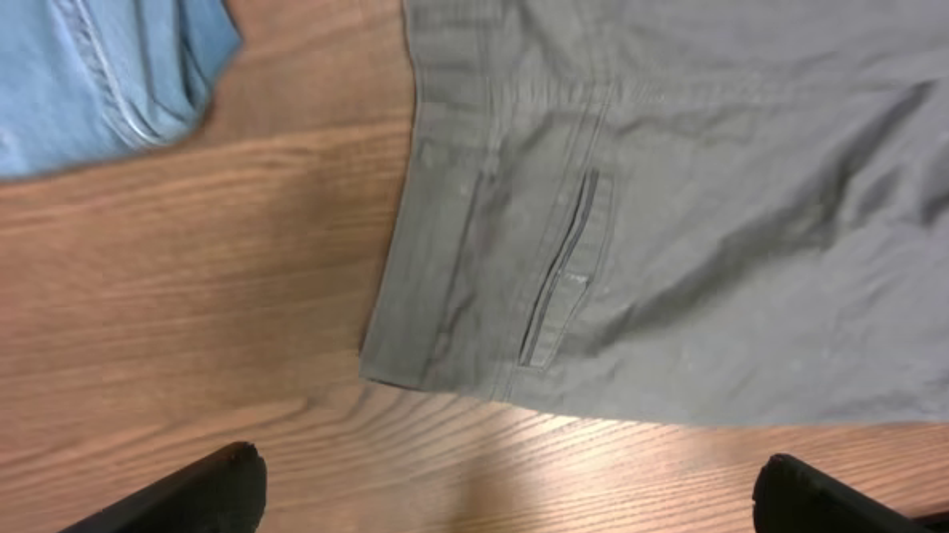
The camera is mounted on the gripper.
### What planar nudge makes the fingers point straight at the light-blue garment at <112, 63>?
Left by 185 mm; up by 61 mm.

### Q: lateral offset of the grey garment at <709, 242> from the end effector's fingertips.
Right by 125 mm.

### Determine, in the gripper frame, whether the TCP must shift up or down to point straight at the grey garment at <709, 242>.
Down.

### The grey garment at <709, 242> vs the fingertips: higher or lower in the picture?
Higher.

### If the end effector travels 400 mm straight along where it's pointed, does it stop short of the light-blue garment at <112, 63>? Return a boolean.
False

